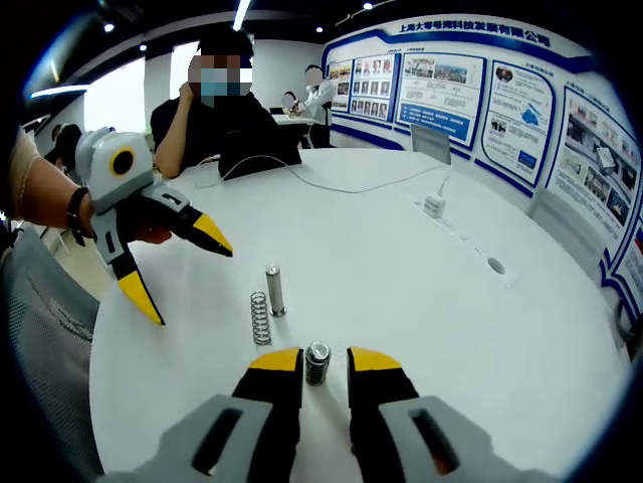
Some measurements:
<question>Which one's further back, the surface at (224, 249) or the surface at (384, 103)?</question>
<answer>surface at (384, 103)</answer>
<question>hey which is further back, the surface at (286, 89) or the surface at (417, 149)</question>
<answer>surface at (286, 89)</answer>
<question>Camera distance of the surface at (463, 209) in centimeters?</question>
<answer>44</answer>
